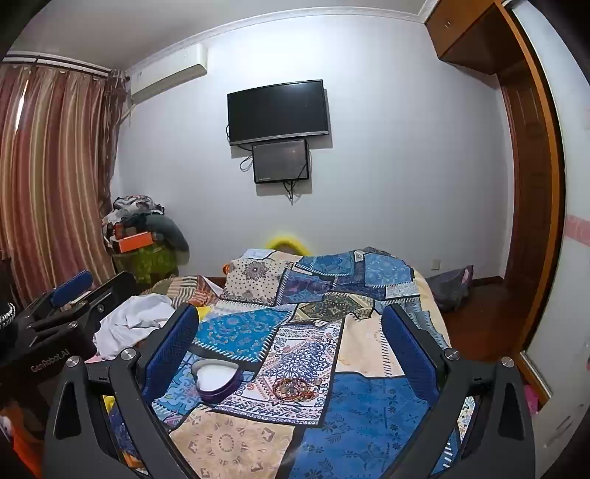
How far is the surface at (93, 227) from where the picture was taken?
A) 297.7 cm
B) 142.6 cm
B)
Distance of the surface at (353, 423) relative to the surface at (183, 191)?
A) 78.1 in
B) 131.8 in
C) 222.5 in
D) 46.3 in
A)
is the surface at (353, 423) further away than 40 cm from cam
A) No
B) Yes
A)
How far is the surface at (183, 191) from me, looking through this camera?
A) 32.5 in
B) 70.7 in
B)
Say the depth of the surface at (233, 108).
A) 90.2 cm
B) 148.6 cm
B)
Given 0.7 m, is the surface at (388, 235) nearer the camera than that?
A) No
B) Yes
A)
